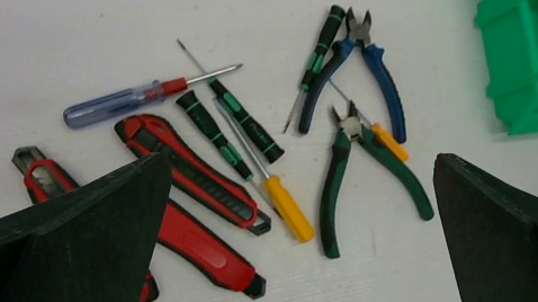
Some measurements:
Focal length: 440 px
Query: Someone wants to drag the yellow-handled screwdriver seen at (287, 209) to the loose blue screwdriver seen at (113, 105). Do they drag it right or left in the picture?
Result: left
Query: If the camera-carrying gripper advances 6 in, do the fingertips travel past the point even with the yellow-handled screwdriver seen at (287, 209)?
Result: yes
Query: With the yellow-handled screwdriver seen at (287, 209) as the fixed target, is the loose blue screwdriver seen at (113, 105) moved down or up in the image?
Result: down
